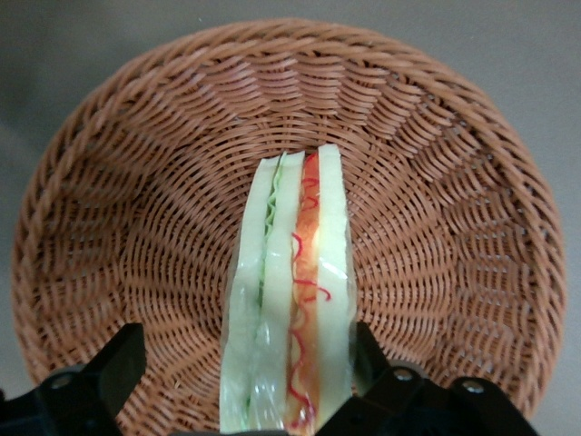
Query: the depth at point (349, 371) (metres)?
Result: 0.138
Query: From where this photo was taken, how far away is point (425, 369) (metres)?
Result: 0.230
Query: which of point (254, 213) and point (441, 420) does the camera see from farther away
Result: point (254, 213)
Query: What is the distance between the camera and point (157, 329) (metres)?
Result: 0.230
